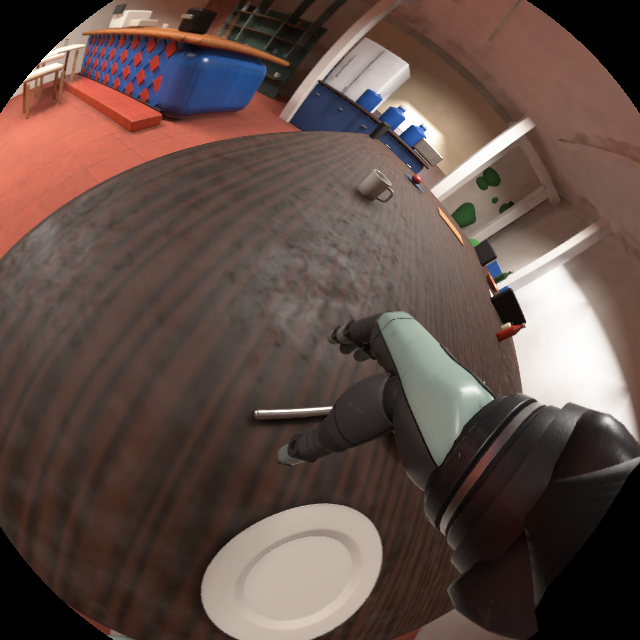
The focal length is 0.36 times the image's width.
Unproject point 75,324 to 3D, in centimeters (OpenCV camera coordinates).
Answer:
(-28.3, 0.5, 15.7)

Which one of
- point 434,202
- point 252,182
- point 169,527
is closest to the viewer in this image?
point 169,527

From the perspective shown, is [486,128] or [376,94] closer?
[376,94]

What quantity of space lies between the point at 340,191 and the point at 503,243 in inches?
204.44

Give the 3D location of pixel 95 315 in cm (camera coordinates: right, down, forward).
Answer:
(-26.3, -0.5, 17.7)

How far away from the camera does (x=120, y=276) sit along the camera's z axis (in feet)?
0.691

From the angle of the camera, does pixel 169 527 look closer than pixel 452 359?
No

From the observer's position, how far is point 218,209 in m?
0.342

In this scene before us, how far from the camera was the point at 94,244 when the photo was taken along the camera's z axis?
0.194 m

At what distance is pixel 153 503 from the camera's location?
0.457 feet

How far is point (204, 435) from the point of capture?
209mm

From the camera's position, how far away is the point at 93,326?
17.2 centimetres

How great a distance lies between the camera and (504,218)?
3.336m

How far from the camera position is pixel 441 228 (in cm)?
134.9

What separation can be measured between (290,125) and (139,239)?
12.588 feet

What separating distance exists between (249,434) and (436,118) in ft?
16.326

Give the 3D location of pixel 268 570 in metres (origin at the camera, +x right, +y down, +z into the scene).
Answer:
(-0.063, 0.309, 0.155)

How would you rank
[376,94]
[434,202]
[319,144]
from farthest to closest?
[376,94] → [434,202] → [319,144]

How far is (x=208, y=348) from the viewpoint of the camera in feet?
0.832

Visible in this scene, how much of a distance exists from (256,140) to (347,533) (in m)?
0.907

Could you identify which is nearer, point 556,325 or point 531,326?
point 556,325

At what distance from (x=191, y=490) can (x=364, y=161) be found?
1.365m

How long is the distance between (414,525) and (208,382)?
0.468 metres
